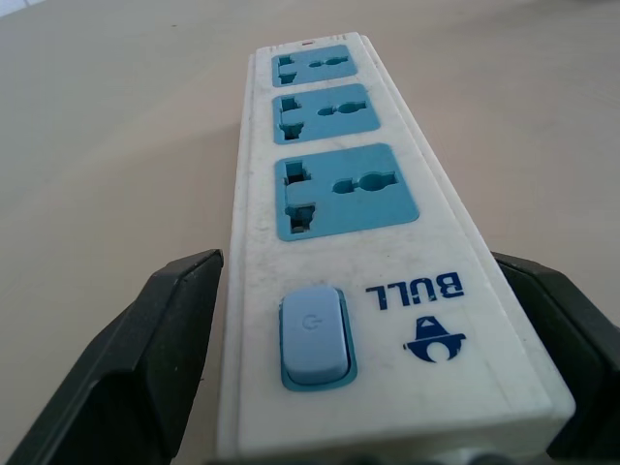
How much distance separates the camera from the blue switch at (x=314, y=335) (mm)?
68mm
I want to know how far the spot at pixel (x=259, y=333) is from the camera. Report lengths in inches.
2.8in
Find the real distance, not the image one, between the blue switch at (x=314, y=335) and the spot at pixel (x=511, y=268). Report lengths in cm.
4.7cm
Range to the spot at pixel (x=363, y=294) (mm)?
76mm
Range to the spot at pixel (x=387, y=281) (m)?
0.077m
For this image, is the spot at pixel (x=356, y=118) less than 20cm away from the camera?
Yep
